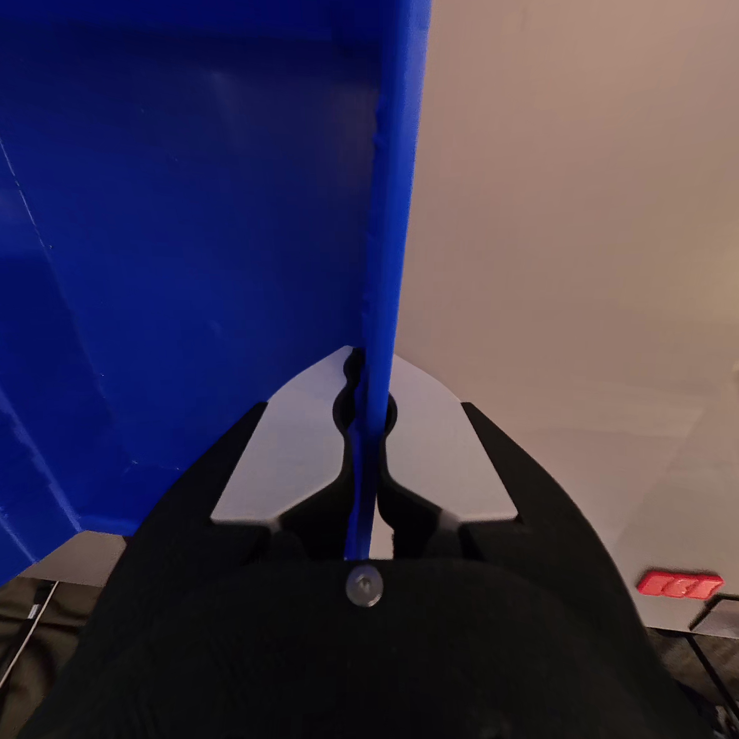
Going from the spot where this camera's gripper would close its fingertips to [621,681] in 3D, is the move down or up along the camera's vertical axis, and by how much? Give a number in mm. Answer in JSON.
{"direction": "down", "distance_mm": 48}

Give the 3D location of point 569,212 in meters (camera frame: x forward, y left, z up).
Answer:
(0.146, -0.094, 0.074)

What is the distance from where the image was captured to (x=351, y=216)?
154mm

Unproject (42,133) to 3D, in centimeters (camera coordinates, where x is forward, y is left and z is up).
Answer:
(15.3, 16.1, 11.6)

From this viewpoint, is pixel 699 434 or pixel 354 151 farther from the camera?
pixel 699 434

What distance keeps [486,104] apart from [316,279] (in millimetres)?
107

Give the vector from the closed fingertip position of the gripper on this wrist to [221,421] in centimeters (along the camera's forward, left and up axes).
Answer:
(7.8, 10.5, -4.4)

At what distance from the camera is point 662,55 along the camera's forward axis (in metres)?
0.119

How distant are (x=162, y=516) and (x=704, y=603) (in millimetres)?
531

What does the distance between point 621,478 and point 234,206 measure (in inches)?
11.84

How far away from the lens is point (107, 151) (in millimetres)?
154

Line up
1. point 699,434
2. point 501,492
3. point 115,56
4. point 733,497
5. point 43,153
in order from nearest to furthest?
point 501,492, point 115,56, point 43,153, point 699,434, point 733,497

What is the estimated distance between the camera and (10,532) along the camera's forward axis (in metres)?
0.177

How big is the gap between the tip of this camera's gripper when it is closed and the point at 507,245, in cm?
9.0

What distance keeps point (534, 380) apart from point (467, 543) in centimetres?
15.5

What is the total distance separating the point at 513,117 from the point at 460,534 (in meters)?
0.162

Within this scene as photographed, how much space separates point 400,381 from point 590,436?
17.3cm

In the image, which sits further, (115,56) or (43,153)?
(43,153)

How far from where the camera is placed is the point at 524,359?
184 mm

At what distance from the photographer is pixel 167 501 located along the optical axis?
6.8 centimetres

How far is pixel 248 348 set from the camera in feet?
0.641

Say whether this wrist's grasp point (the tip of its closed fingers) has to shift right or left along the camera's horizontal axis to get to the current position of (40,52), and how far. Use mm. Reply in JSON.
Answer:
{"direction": "left", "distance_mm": 144}

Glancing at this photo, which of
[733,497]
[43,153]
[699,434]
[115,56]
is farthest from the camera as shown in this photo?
[733,497]

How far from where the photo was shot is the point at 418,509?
0.221 feet

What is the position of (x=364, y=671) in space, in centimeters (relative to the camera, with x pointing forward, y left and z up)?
(4.1, 0.1, -4.0)

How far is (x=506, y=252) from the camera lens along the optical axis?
0.157m
